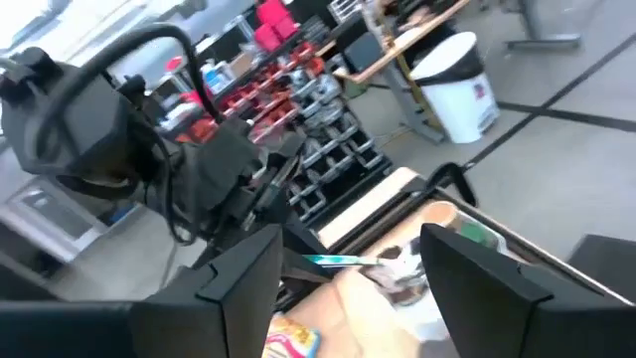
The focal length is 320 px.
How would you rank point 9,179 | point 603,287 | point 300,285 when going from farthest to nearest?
point 9,179 → point 300,285 → point 603,287

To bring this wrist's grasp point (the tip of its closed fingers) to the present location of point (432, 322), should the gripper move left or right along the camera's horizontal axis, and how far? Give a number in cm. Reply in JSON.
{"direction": "right", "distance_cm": 14.7}

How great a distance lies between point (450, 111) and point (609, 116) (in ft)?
2.640

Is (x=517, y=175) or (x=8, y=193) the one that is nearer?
(x=517, y=175)

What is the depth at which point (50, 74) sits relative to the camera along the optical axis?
7.43 inches

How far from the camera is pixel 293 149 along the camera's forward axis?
28.8 cm

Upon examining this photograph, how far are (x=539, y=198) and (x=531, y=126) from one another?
0.630 m

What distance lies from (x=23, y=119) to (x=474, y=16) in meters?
4.636

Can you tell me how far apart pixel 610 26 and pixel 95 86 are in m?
3.175

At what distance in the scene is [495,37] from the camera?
3092 millimetres

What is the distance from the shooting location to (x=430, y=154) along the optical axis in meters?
2.402

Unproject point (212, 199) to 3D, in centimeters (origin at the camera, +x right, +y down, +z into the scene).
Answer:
(-7.8, 1.3, 23.4)

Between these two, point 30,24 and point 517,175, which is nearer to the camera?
point 517,175

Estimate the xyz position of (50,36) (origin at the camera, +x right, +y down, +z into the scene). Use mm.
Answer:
(-2937, -1576, 3464)

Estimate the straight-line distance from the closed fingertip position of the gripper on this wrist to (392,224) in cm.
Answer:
64.4

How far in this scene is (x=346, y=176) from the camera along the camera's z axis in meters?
2.431

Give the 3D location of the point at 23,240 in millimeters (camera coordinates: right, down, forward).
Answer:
(-4372, 873, 4688)

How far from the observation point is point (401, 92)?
260.4 cm

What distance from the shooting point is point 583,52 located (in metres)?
2.210

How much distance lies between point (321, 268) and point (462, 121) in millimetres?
2166

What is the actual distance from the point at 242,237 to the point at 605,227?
1.617 m

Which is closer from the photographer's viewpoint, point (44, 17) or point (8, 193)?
point (44, 17)

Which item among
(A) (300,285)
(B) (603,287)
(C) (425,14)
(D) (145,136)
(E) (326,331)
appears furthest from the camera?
(C) (425,14)

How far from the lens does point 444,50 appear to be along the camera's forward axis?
206.9 cm

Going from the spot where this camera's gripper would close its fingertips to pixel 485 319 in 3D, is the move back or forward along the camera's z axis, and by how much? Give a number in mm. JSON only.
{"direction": "back", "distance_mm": 38}

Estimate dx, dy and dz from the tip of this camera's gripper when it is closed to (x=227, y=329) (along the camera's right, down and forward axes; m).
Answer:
(-0.028, 0.010, -0.049)

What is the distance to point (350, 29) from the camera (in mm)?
2072
